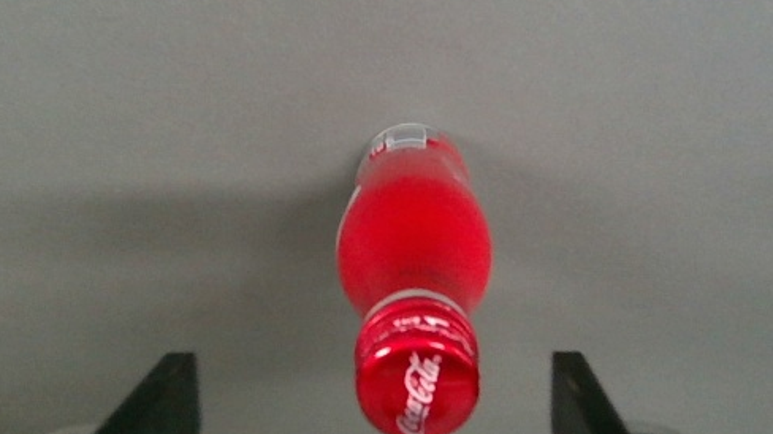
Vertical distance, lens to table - 27.0 centimetres
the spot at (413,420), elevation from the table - 16.0 centimetres
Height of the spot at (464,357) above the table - 15.9 centimetres
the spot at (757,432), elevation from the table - 0.0 centimetres
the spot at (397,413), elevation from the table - 16.0 centimetres
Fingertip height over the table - 13.3 centimetres
